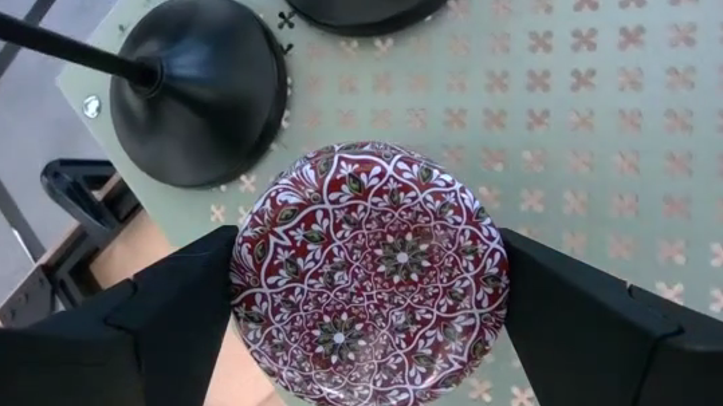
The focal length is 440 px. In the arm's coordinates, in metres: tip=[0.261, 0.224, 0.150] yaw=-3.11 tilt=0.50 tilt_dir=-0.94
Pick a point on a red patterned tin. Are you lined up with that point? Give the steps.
Red patterned tin: at (370, 276)
Going straight down, the gripper lands at: (362, 246)
Gap right in the image ~ 0.006 m
Gap up in the image ~ -0.004 m
Image right, in the arm's axes = (cos(yaw), sin(yaw)) = (cos(-3.11), sin(-3.11)) = (-1.000, -0.032)
Image up, in the arm's axes = (-sin(yaw), cos(yaw)) = (0.032, -1.000)
Move = gap right * image right + gap up * image up = 0.006 * (-1.000, -0.032) + (-0.004) * (0.032, -1.000) = (-0.006, 0.004) m
Goal = tip + move = (0.261, 0.224) + (-0.006, 0.004) = (0.255, 0.228) m
Distance to move = sqrt((-0.006)**2 + 0.004**2) = 0.007 m
Lined up (within 0.02 m)? 0.007 < 0.02, so yes
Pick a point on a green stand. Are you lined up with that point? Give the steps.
Green stand: at (613, 86)
Going straight down, the gripper lands at: (362, 246)
Gap right in the image ~ 0.064 m
Gap up in the image ~ 0.042 m
Image right, in the arm's axes = (cos(yaw), sin(yaw)) = (cos(-3.11), sin(-3.11)) = (-1.000, -0.032)
Image up, in the arm's axes = (-sin(yaw), cos(yaw)) = (0.032, -1.000)
Move = gap right * image right + gap up * image up = 0.064 * (-1.000, -0.032) + 0.042 * (0.032, -1.000) = (-0.063, -0.044) m
Goal = tip + move = (0.261, 0.224) + (-0.063, -0.044) = (0.198, 0.180) m
Distance to move = sqrt((-0.063)**2 + (-0.044)**2) = 0.077 m
Lined up (within 0.02 m)? 0.077 >= 0.02, so no
